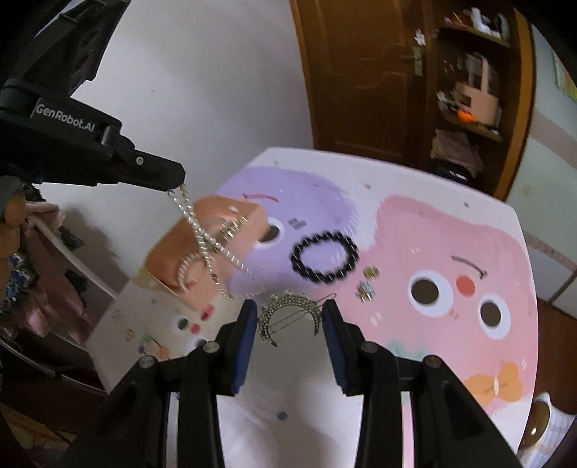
| depth at the point at x=431, y=235 | 293 millimetres. |
| true distance the point at x=431, y=235 to the point at x=402, y=308 | 140 millimetres. |
| 3D distance between the point at x=157, y=250 and the point at x=347, y=109 | 1532 millimetres. |
| camera range to the point at x=347, y=109 | 1302 millimetres. |
| greater camera distance (the point at x=157, y=250, the point at x=293, y=117) | The point at x=293, y=117. |
| Euclidean distance the point at x=326, y=161 to the point at x=165, y=239 | 375 millimetres. |
| the point at x=165, y=239 distance to camera | 315 millimetres. |
